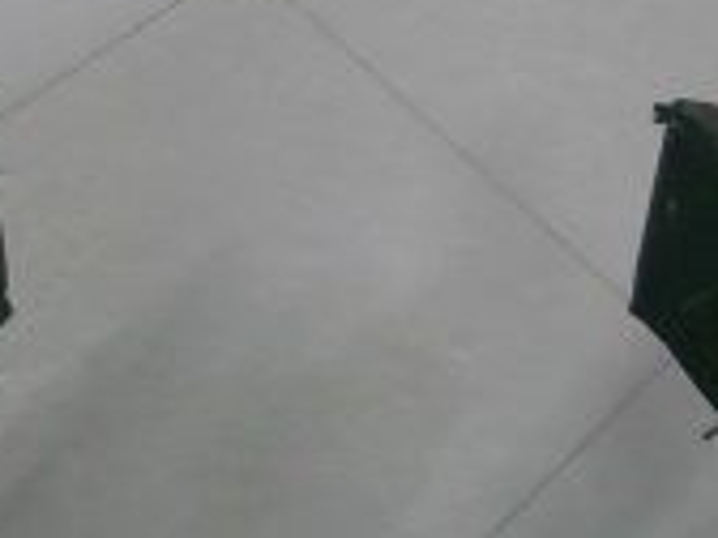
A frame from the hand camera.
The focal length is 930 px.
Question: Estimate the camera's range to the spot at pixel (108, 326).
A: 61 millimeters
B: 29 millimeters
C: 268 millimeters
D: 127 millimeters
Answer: D

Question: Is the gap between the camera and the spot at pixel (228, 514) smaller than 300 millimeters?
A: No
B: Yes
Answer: B

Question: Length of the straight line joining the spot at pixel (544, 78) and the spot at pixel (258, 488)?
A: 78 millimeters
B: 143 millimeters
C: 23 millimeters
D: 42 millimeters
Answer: A

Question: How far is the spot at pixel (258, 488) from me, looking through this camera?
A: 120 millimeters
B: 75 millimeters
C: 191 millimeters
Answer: A

